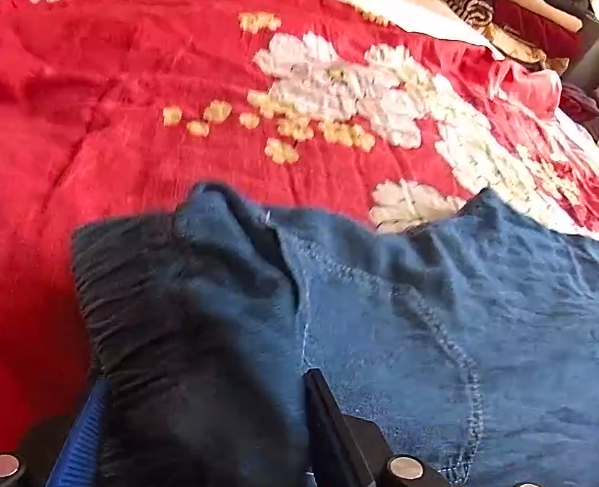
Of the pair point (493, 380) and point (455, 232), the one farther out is point (455, 232).
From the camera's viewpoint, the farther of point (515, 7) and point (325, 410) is point (515, 7).
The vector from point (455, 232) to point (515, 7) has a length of 1.851 m.
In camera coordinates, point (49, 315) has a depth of 0.156 m.
